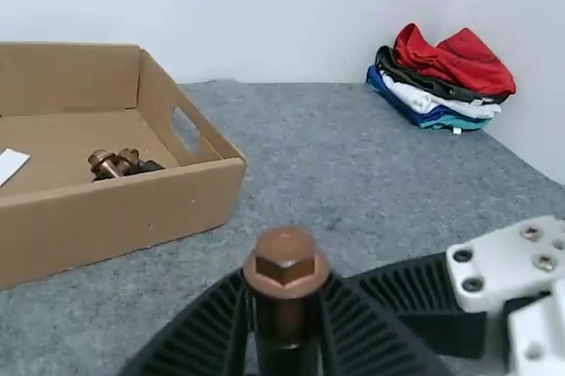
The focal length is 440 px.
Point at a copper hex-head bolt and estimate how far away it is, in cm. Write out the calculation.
Position in the image: (285, 268)
Opposite edges: (255, 247), (324, 282)
Size in the image = √((324 − 255)² + (282 − 247)²) = 77 px
Real size ≈ 1.9 cm
Depth = focal length × real size / size in the image = 440 × 1.9 / 77 = 10.9 cm
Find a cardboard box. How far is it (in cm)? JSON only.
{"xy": [74, 100], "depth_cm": 40.8}
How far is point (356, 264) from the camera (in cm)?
37.9
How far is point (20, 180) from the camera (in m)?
0.329
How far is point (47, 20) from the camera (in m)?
0.419
